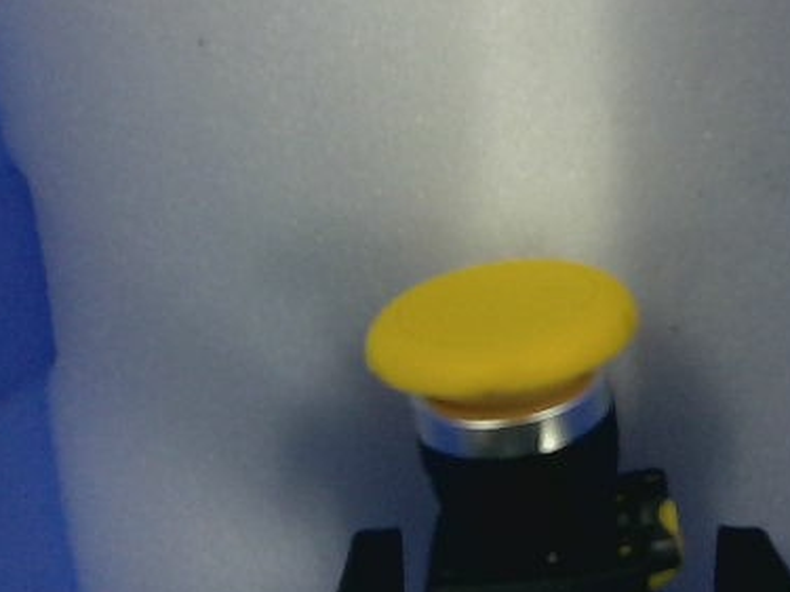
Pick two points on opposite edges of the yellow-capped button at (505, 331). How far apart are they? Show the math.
Real size ~ 4.0 cm
Edge pixels: (366, 356), (634, 309)
Size in the image = sqrt((634 - 366)**2 + (356 - 309)**2) = 272 px
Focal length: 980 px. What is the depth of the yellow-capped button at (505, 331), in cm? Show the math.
Distance = focal length * real size / size in the image = 980 * 4.0 / 272 = 14.4 cm
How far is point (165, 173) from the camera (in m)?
0.159
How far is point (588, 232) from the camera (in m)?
0.159
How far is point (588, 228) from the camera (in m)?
0.159
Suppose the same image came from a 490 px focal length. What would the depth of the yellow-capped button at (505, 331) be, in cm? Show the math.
Distance = focal length * real size / size in the image = 490 * 4.0 / 272 = 7.2 cm
